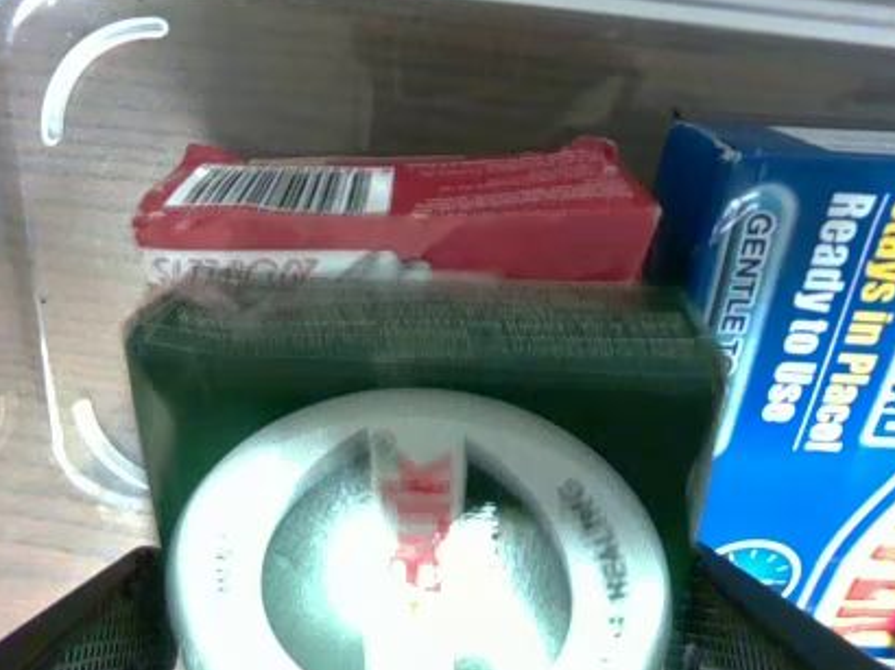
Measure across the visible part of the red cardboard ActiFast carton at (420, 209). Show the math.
Real size: about 6.7 cm
Edges: (138, 211), (658, 209)
Apparent size = sqrt((658 - 138)^2 + (211 - 209)^2) = 520 px
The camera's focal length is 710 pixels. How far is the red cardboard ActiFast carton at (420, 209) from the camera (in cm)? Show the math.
Depth = focal length * real size / apparent size = 710 * 6.7 / 520 = 9.1 cm
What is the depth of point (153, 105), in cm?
12.3
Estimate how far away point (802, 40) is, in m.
0.11
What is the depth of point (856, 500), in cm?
11.3
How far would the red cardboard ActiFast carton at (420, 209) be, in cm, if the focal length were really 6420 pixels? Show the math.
Depth = focal length * real size / apparent size = 6420 * 6.7 / 520 = 82.7 cm
